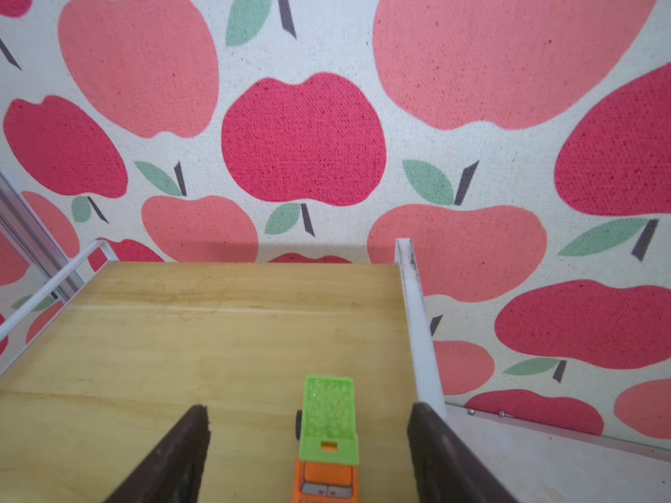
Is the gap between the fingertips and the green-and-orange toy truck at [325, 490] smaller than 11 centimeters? yes
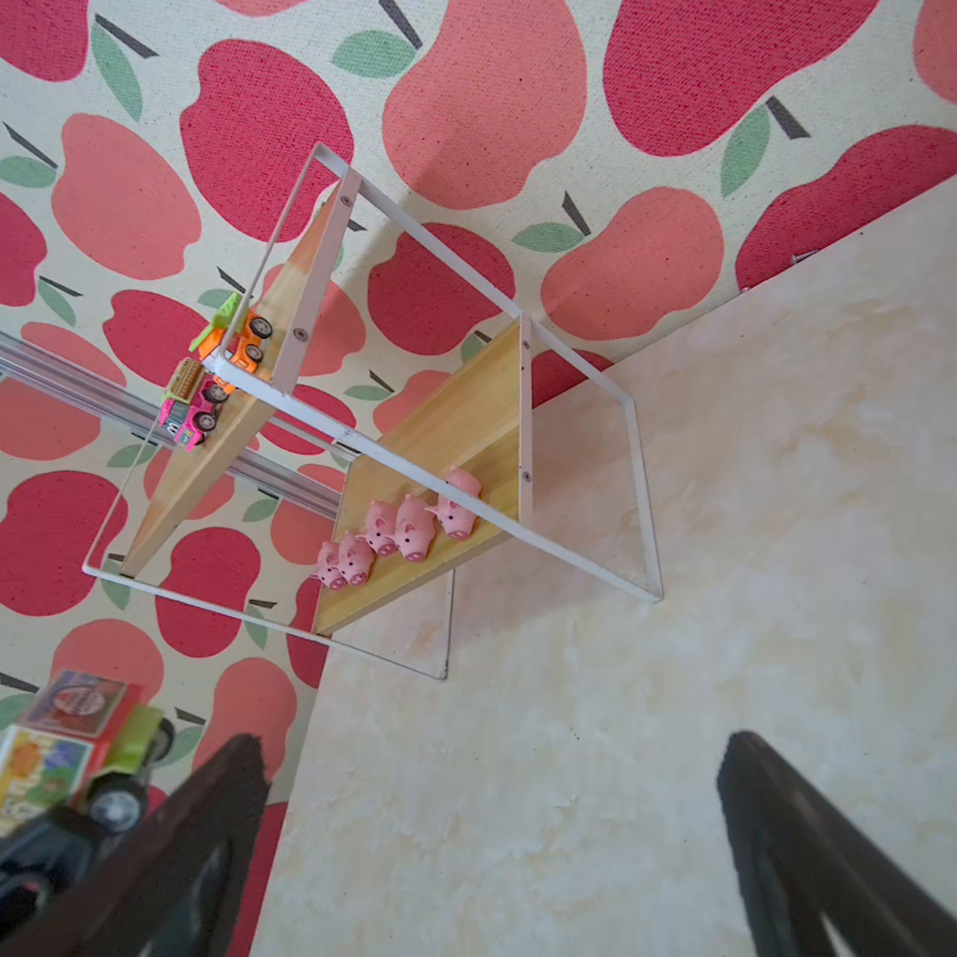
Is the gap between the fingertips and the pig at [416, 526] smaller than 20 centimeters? no
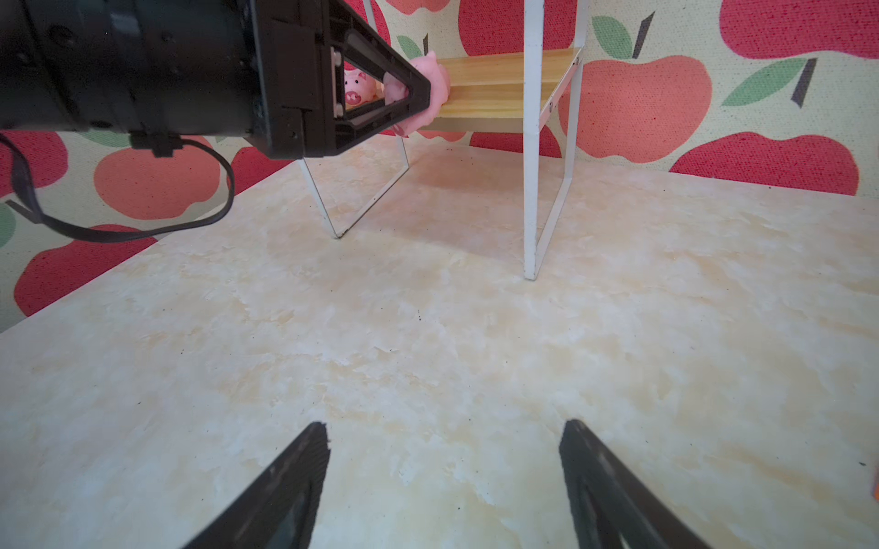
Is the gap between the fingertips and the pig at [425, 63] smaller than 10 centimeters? no
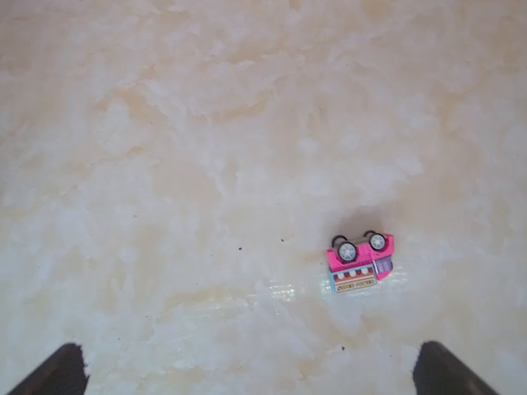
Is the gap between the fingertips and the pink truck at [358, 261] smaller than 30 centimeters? yes
